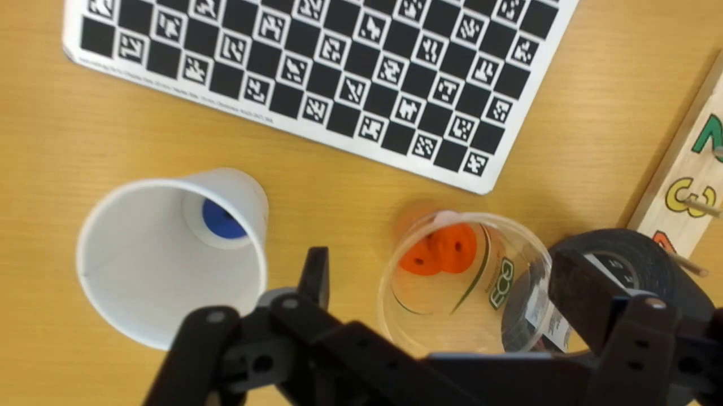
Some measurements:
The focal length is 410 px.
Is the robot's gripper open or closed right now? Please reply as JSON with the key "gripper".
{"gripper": "open"}
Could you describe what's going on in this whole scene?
A dark gripper reaches in from the bottom over a wooden table. On the table are a white cup lying on its side with something blue inside, a clear cup with orange items visible through it, and a dark roll of tape. A checkered marker board lies along the top, and a wooden board with colorful numbers is at the right edge.
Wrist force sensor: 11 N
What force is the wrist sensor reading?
11 N
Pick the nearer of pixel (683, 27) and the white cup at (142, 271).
white cup at (142, 271)
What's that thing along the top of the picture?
A black-and-white checkered marker board
